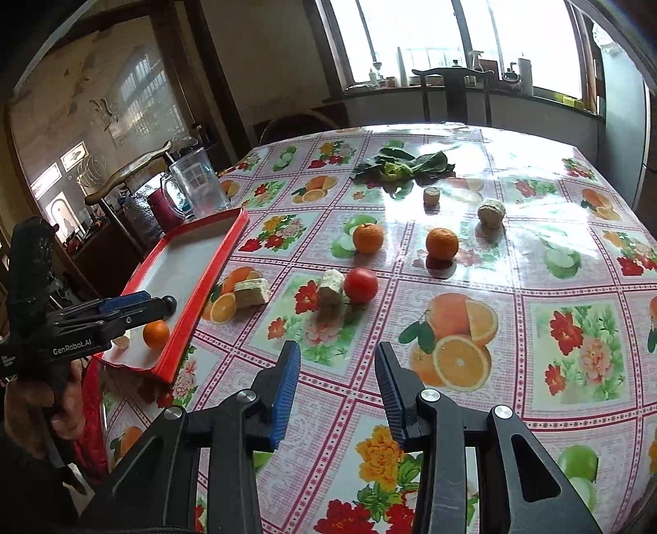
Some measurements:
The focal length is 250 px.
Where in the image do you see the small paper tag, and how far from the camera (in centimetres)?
can't see any small paper tag
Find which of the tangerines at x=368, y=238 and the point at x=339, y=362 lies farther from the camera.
the tangerines at x=368, y=238
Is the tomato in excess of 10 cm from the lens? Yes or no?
yes
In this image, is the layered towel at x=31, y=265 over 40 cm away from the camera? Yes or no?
layered towel not found
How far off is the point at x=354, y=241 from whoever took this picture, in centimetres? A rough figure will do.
28 cm
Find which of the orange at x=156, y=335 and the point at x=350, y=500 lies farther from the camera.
the orange at x=156, y=335
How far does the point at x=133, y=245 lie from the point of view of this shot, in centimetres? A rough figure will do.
67 cm
